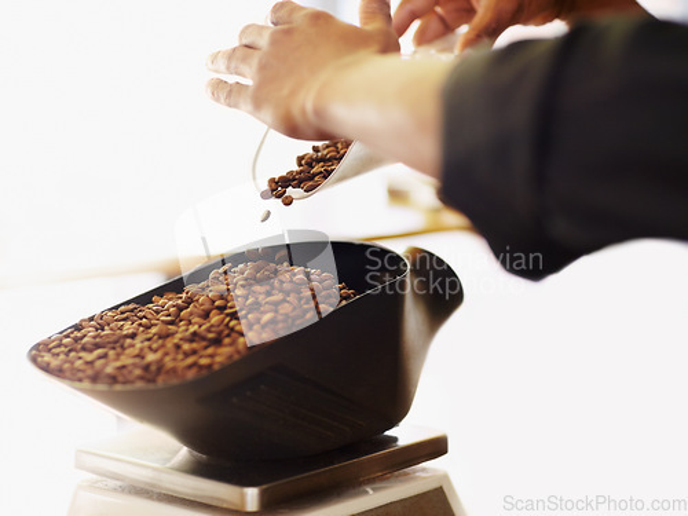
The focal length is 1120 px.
How far away does the dark bowl sit from the point where this was shot? ~0.630 meters.
What's the distance to the metal scoop from the camera position? ~0.695 meters.
